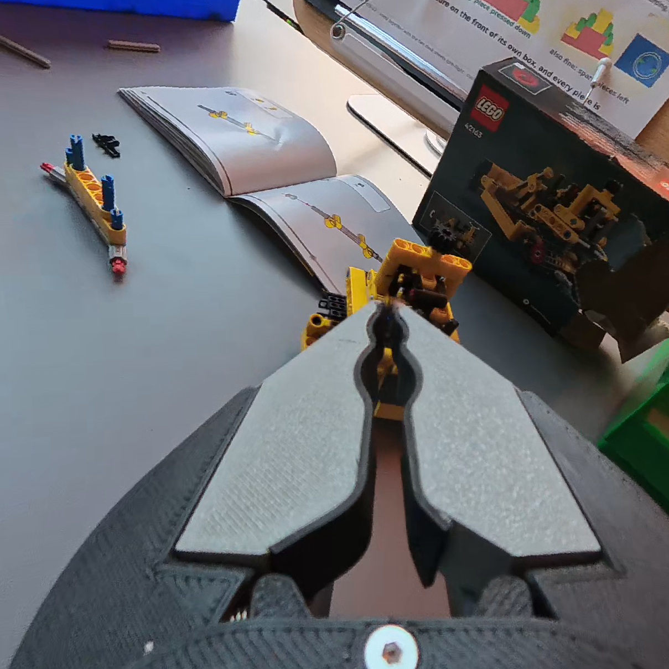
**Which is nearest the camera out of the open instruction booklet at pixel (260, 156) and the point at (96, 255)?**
The point at (96, 255)

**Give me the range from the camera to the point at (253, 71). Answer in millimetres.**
~436 millimetres

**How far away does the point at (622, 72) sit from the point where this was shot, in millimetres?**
~300 millimetres

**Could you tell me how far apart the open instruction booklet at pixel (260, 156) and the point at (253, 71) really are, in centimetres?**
~17.7 centimetres

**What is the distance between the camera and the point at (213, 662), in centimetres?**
~5.0 centimetres

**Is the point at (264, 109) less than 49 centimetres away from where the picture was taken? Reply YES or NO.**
YES

